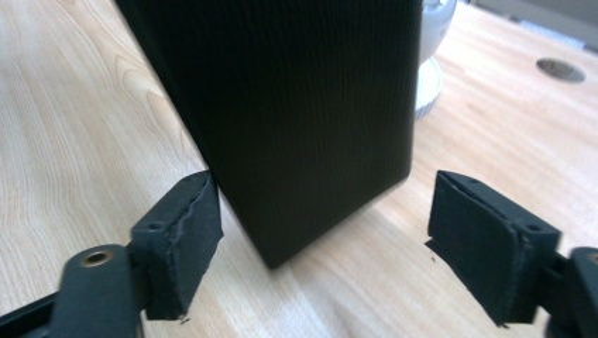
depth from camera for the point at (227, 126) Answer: 8.6 cm
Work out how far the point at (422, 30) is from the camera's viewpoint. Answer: 20.3 cm
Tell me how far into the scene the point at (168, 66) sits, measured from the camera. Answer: 8.1 cm
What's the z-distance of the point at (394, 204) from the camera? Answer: 20.2 cm
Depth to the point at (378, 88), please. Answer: 11.0 cm
